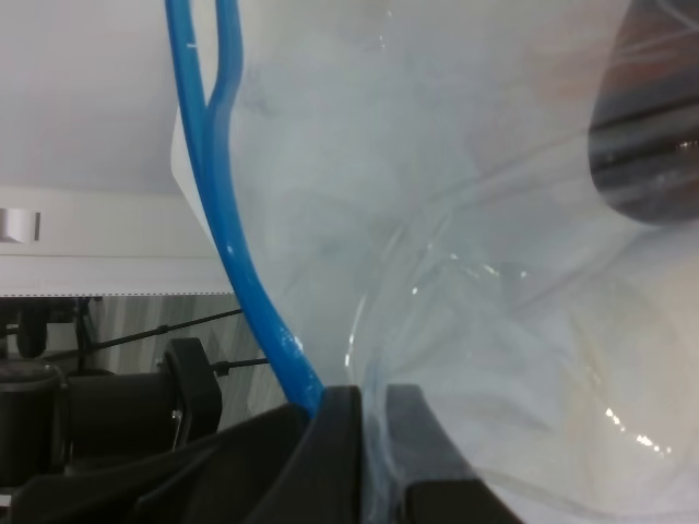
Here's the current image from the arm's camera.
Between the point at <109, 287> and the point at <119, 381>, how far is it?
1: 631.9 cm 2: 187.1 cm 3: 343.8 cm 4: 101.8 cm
4
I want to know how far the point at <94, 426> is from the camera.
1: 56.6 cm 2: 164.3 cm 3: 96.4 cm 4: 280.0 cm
1
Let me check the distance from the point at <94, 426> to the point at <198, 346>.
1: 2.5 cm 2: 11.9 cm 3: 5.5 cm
2
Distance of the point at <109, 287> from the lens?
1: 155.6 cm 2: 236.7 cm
1
